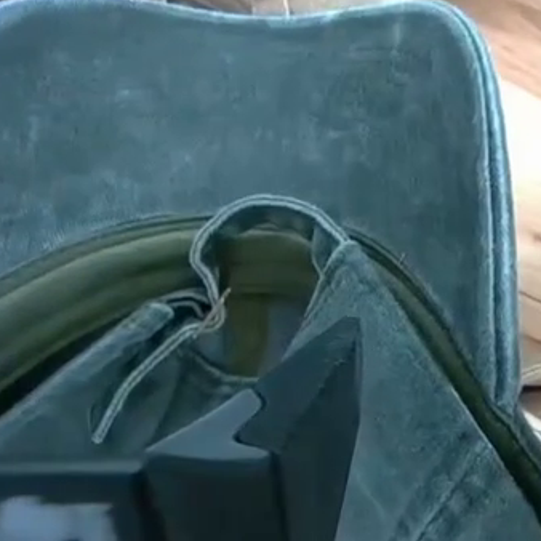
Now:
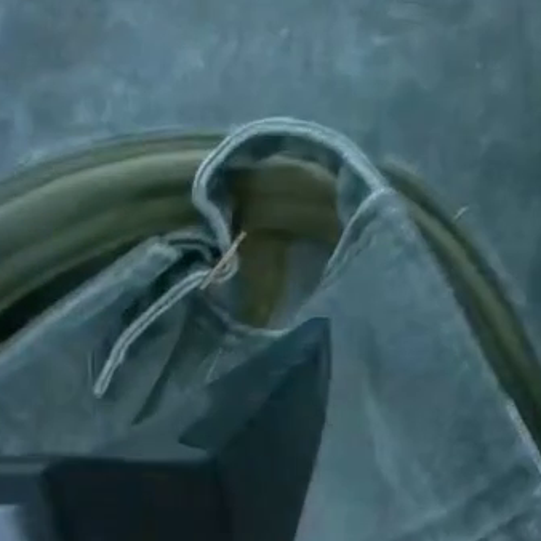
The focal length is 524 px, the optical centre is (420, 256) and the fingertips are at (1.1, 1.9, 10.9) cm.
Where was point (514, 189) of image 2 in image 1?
[440, 235]
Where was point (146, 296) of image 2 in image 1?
[143, 351]
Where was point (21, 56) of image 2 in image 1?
[50, 165]
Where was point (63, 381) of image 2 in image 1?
[65, 433]
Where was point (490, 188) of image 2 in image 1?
[423, 236]
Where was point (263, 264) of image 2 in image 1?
[246, 323]
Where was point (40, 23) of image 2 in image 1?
[65, 139]
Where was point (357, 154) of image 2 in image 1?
[325, 218]
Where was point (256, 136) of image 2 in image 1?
[245, 209]
